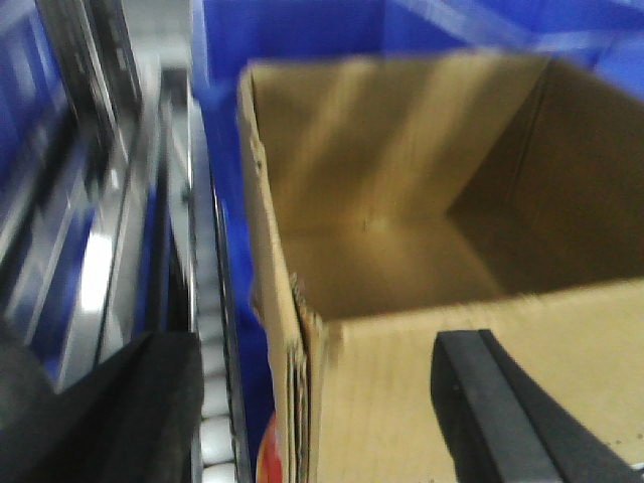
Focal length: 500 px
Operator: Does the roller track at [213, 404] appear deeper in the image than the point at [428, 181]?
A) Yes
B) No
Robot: B) No
